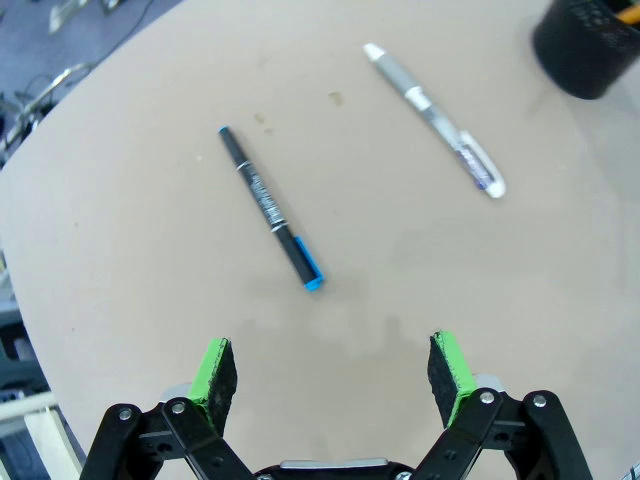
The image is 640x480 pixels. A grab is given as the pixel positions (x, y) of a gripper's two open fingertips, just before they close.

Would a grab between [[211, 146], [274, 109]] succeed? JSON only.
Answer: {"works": false, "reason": "off_balance"}

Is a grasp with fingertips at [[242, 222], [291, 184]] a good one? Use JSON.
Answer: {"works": true}

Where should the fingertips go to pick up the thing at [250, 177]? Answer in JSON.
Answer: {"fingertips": [[247, 216], [285, 189]]}

